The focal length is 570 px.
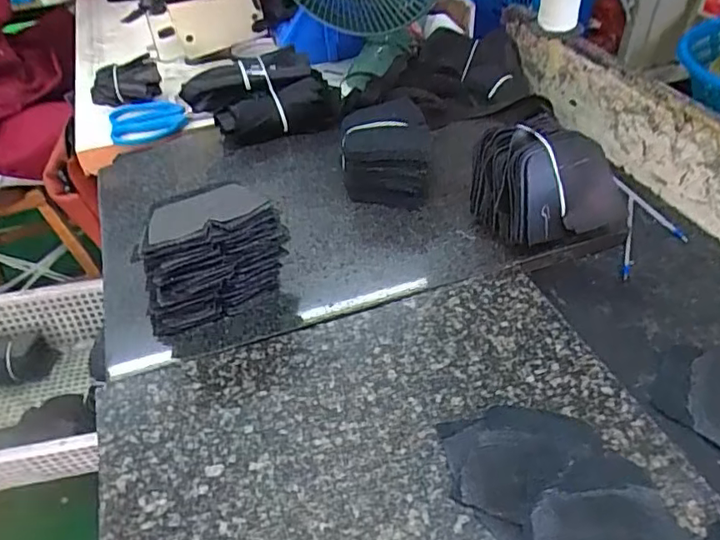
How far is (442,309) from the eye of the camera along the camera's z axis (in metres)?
0.457

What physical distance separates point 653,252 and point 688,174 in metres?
0.097

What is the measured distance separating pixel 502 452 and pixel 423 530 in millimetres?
69

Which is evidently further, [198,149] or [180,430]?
[198,149]

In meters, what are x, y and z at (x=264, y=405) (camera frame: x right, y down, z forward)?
(-0.066, 0.094, 0.395)

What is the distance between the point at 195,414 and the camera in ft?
1.280

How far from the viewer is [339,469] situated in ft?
1.171

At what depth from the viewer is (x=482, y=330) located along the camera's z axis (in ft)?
1.446

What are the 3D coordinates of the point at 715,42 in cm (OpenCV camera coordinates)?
(91.9, -58.9, 147.2)

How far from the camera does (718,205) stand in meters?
0.535

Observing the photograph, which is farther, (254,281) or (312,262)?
(312,262)

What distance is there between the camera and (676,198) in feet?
1.897

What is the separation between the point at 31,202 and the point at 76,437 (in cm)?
54.3

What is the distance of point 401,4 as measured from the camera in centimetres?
76.7

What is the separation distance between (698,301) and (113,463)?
1.524ft

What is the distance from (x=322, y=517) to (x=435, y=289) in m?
0.210

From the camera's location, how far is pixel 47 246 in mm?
1457

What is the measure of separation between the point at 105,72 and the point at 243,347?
0.503 meters

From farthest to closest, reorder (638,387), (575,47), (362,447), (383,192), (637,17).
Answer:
(637,17) > (575,47) > (383,192) > (638,387) > (362,447)

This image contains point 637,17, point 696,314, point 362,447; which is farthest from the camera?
point 637,17

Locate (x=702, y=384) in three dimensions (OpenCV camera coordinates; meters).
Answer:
(0.249, 0.083, 0.413)

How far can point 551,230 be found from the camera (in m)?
0.505
